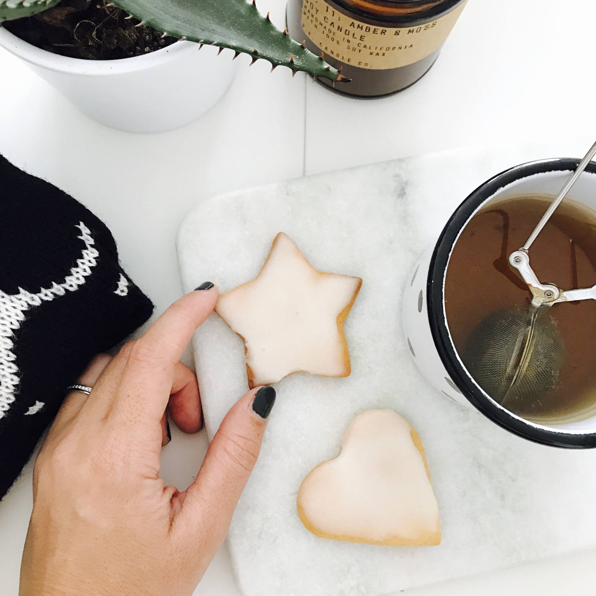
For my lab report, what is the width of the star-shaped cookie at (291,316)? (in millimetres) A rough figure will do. 66
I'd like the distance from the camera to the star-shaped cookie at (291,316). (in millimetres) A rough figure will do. 389
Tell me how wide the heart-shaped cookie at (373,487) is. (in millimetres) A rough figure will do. 63
